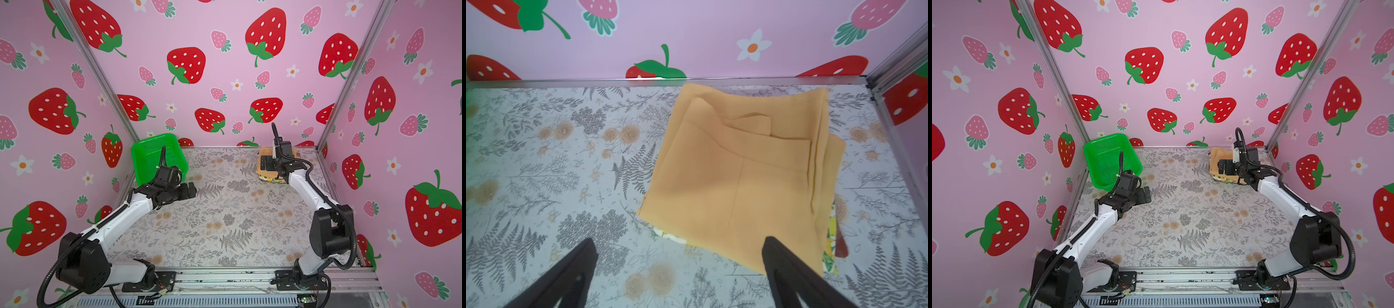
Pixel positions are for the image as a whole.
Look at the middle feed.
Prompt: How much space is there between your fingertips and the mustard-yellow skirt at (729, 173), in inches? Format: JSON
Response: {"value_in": 6.6}

